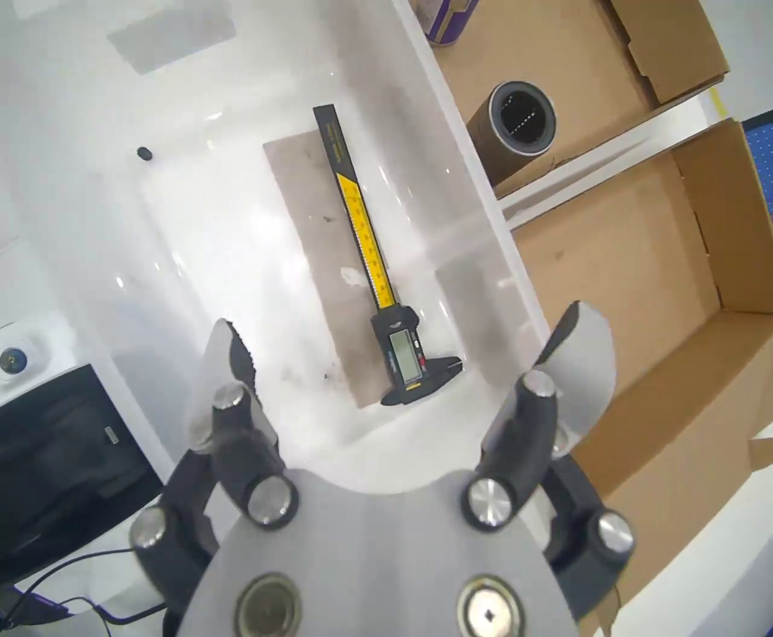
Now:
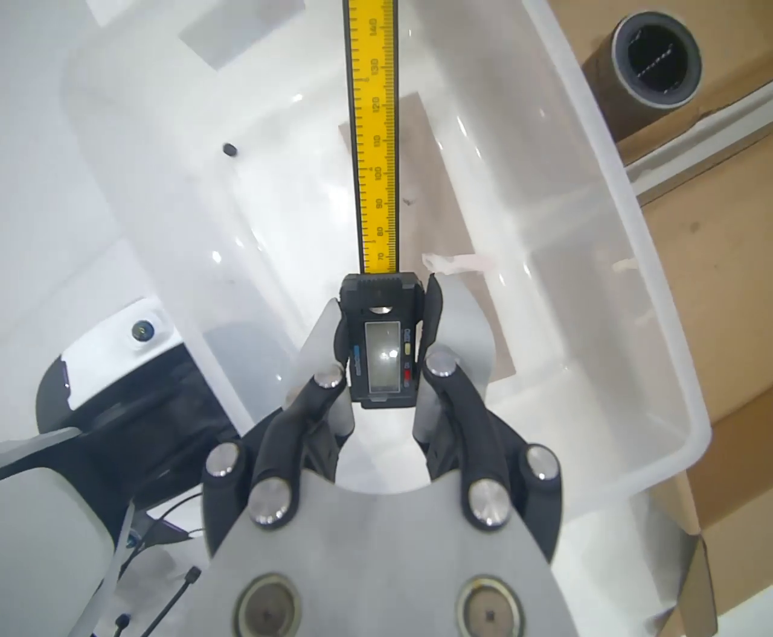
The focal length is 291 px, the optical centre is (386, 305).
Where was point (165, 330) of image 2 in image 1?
[41, 360]
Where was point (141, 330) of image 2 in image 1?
[11, 360]
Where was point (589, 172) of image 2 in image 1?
[472, 198]
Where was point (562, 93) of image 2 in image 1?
[450, 135]
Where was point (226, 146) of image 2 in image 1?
[141, 149]
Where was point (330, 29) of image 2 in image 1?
[259, 58]
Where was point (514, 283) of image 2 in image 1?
[423, 296]
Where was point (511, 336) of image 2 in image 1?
[422, 344]
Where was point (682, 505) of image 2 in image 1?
hidden
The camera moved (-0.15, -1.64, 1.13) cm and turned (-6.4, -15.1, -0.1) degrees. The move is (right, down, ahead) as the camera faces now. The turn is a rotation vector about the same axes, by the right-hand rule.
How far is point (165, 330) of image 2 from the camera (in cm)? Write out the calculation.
In image 1: (41, 360)
Lens distortion: too large to triangulate
Estimated depth: about 60.4 cm
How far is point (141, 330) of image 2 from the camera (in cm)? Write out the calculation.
In image 1: (11, 360)
Lens distortion: too large to triangulate
Estimated depth: about 59.2 cm
